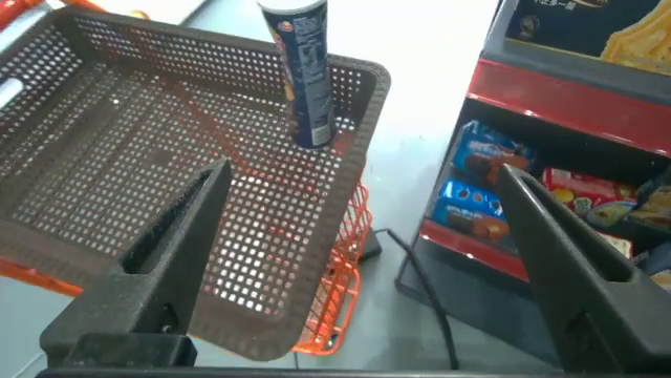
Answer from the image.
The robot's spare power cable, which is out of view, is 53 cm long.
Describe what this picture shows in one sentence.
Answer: Between two dark gripper fingers, a brown perforated basket holds a dark blue cylindrical container, with an orange basket beneath it and a dark bin of colourful snack packets on the right.
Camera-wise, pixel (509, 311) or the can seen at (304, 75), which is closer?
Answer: The can seen at (304, 75).
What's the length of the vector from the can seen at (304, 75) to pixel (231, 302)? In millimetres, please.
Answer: 255 millimeters.
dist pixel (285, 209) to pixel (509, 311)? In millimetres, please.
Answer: 959 millimeters.
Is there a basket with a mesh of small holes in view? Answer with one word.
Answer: Yes
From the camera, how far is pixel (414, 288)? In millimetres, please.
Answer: 1138 millimeters.
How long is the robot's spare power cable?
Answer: The spare power cable is 53 cm long.
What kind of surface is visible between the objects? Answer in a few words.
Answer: A pale, smooth surface
